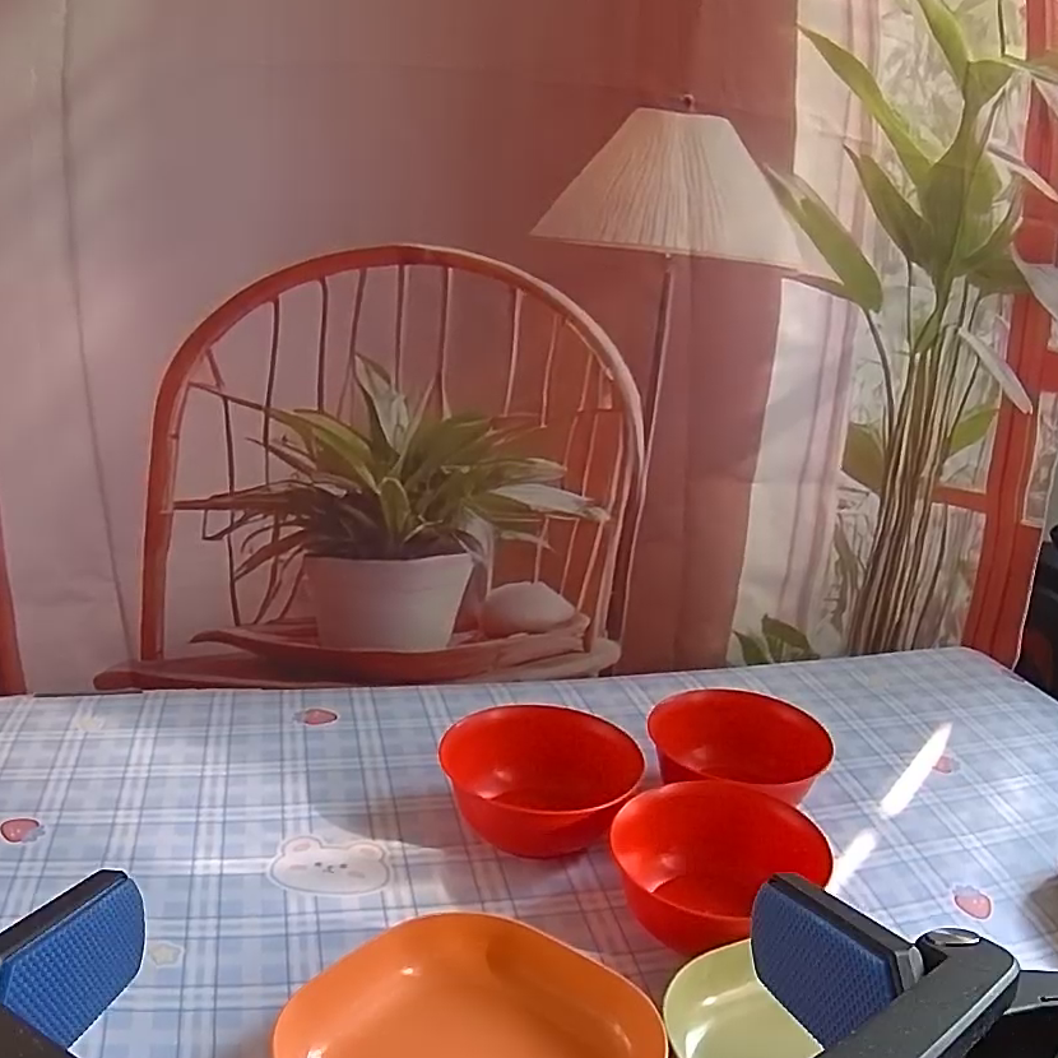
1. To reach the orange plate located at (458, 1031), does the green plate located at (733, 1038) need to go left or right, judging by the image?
Left.
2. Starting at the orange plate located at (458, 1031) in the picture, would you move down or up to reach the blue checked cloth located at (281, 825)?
Up.
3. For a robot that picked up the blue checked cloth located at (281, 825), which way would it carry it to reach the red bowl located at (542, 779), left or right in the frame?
Right.
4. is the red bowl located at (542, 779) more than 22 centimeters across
No.
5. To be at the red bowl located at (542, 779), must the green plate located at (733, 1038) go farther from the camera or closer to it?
Farther.
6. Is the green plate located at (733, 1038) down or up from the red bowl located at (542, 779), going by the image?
Down.
